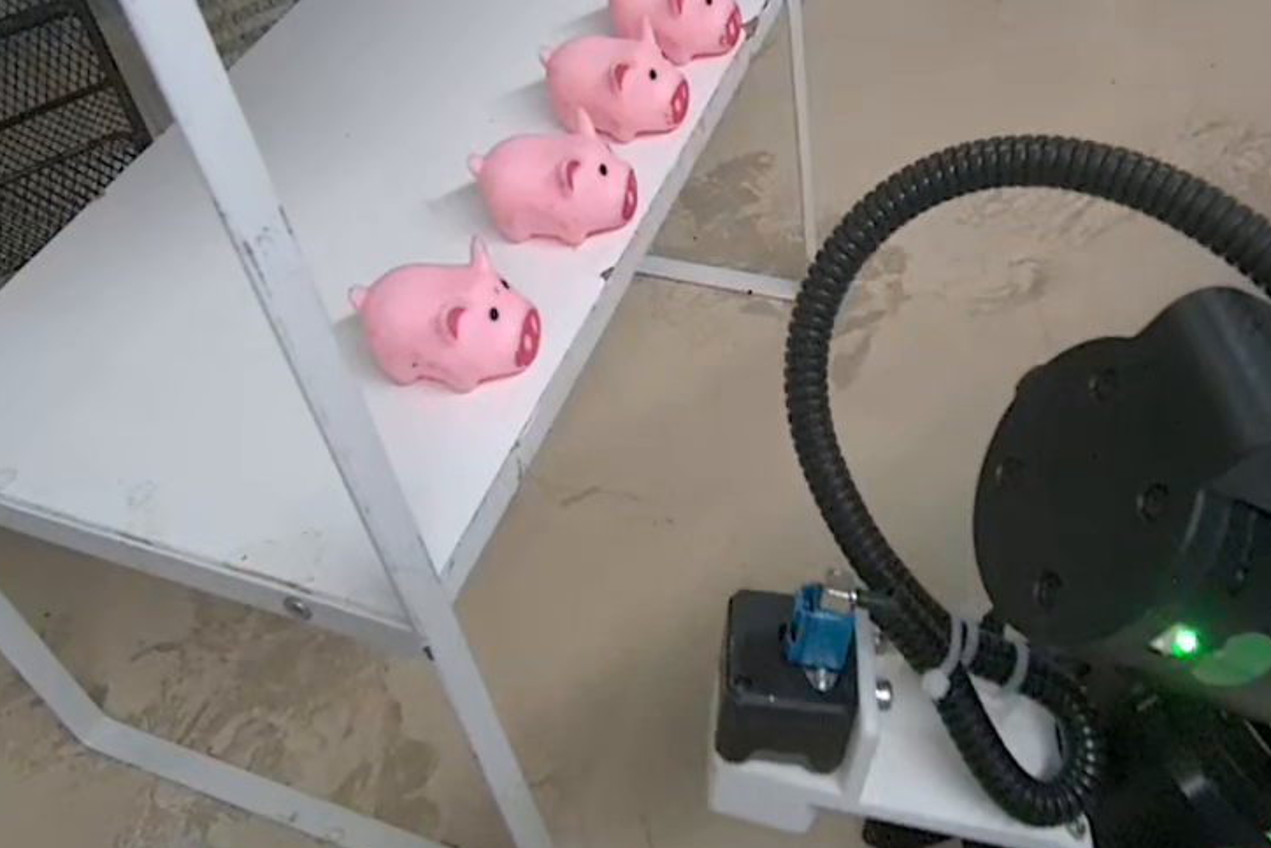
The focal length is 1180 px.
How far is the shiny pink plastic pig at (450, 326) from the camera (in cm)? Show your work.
Real span ≈ 3.2 cm
Opposite edges: (428, 265), (473, 385)
Apparent span = √((473 − 428)² + (385 − 265)²) = 128 px
Depth = focal length × real span ÷ apparent span = 1180 × 3.2 ÷ 128 = 29.5 cm
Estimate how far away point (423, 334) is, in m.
0.31
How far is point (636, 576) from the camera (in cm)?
47.7
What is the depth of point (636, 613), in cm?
46.5
